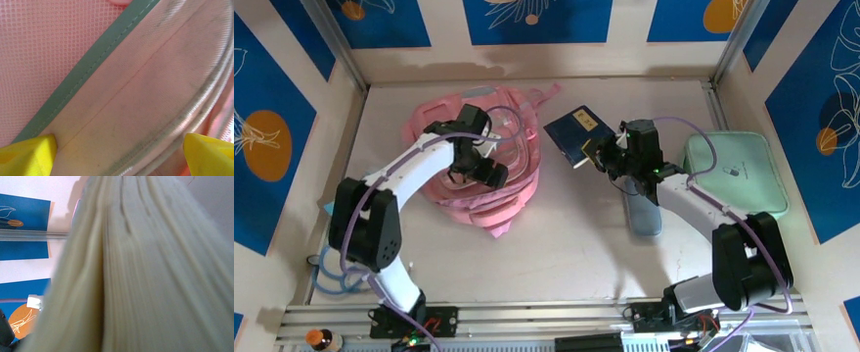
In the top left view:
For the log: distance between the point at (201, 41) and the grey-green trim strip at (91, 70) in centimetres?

approx. 6.8 cm

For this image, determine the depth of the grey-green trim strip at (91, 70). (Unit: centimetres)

approx. 9.0 cm

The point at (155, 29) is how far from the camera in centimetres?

approx. 8.5 cm

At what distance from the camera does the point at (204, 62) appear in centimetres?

approx. 8.3 cm

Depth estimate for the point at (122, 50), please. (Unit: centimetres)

approx. 8.8 cm

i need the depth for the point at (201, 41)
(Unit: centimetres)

approx. 8.2 cm

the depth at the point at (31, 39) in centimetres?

approx. 8.6 cm

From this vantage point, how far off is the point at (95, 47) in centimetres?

approx. 8.9 cm

